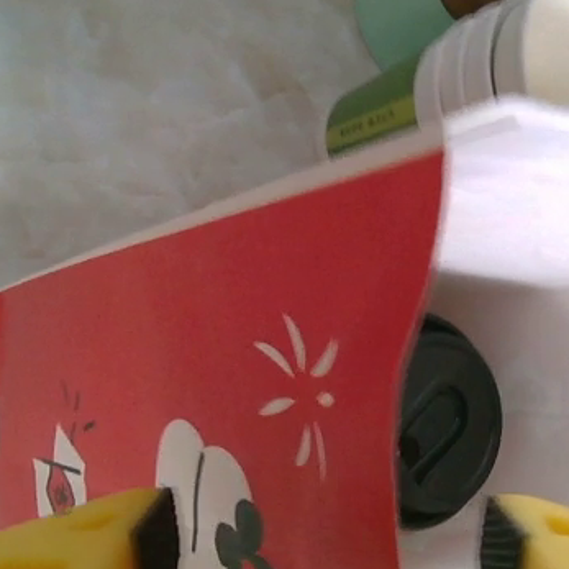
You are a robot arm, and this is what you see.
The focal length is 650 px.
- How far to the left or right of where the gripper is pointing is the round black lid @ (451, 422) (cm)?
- 5.0 centimeters right or so.
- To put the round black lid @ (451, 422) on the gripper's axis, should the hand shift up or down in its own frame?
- Move down.
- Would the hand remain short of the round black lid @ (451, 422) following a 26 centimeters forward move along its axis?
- nope
